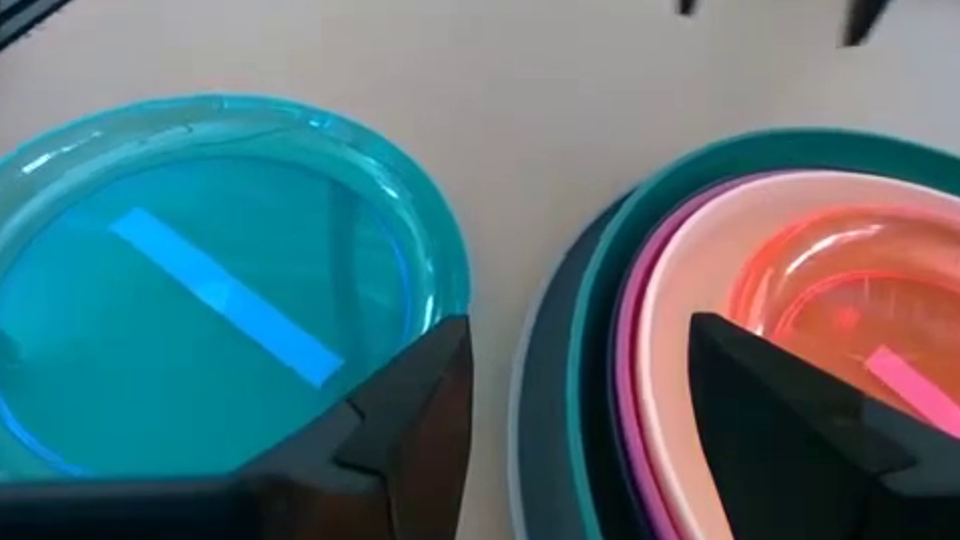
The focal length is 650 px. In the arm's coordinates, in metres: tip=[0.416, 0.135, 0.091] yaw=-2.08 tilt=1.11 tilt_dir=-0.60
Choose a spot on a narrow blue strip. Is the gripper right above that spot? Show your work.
Narrow blue strip: at (223, 298)
Going straight down, the gripper lands at: (499, 537)
Offset right in the image ≈ -0.088 m
Offset up in the image ≈ 0.064 m
Image right, in the arm's axes = (cos(yaw), sin(yaw)) = (cos(-2.08), sin(-2.08)) = (-0.487, -0.873)
Image up, in the arm's axes = (-sin(yaw), cos(yaw)) = (0.873, -0.487)
Move = offset right × image right + offset up × image up = -0.088 × (-0.487, -0.873) + 0.064 × (0.873, -0.487) = (0.099, 0.046) m
Goal = tip + move = (0.416, 0.135) + (0.099, 0.046) = (0.515, 0.181) m
Length of the move = √(0.099² + 0.046²) = 0.109 m
Lined up (within 0.02 m)? 0.109 ≥ 0.02, so no
